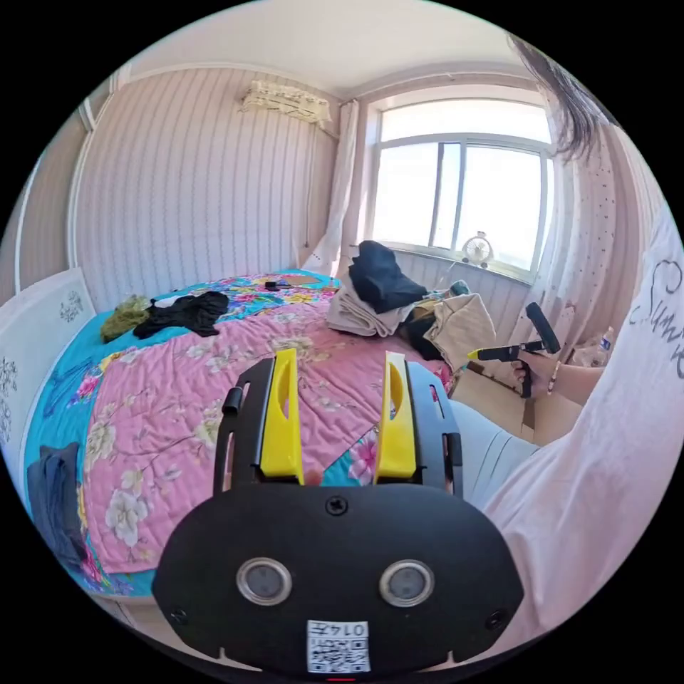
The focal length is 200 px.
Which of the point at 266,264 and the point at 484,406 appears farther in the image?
the point at 266,264

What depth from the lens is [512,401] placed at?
152.7 cm

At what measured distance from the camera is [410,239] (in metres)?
2.16

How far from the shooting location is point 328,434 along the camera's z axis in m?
0.47

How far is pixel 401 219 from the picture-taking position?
2123mm

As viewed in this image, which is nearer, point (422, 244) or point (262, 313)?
point (262, 313)

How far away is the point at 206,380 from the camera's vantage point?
0.59 meters

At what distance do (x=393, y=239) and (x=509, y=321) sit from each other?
1683 millimetres

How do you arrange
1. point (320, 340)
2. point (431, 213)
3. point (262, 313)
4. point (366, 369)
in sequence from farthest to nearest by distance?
point (431, 213) → point (262, 313) → point (320, 340) → point (366, 369)

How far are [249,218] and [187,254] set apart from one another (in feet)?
2.62

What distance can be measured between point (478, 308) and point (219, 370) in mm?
1148

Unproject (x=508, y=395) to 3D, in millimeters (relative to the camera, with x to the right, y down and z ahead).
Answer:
(1657, 472, 1602)

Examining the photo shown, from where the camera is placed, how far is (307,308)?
1.24m

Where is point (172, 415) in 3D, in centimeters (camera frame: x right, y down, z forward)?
(-50.0, 19.3, 42.6)

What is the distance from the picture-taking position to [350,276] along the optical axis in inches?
32.51

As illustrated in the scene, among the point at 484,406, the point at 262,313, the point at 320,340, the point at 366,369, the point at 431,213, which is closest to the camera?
the point at 366,369

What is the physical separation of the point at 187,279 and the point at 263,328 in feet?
5.32

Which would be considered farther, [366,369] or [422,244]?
[422,244]

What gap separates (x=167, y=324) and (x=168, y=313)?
5.32 inches

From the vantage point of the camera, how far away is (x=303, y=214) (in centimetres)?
224.7

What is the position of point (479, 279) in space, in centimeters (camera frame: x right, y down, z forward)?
(130.0, -67.0, 162.5)

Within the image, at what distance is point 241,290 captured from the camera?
1.56m

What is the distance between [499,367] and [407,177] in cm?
241.9
